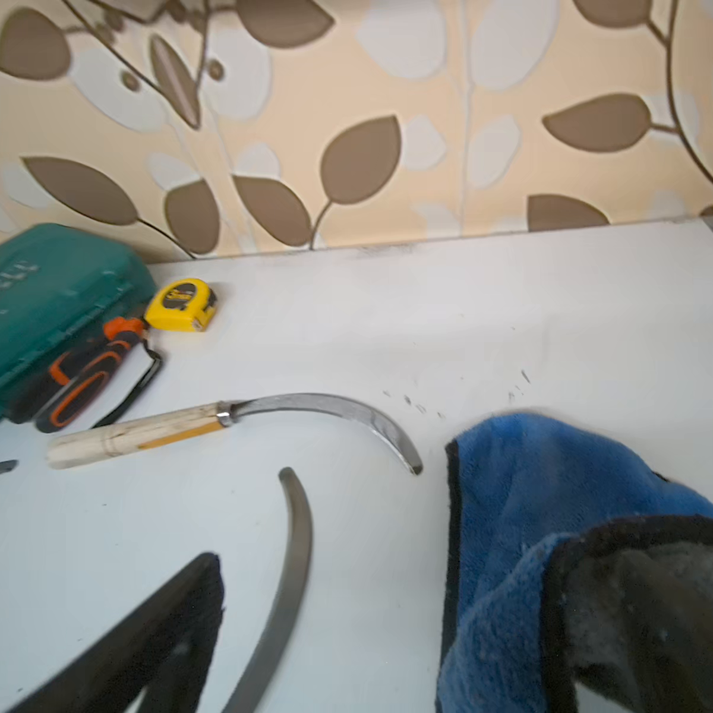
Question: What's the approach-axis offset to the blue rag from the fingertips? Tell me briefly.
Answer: I'd say 13.7cm.

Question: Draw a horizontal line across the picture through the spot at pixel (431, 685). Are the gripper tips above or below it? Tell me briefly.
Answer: The gripper tips appear above the spot at pixel (431, 685) in the picture.

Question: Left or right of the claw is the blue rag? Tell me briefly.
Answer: Right, that's it.

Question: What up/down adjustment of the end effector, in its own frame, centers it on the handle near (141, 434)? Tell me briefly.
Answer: It's 11.6cm down in the gripper's frame.

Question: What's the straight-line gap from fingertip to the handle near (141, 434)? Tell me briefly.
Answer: The fingertips are 32.2cm from the handle near (141, 434).

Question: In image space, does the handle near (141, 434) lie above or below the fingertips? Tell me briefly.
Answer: In the image, the handle near (141, 434) is above the fingertips.

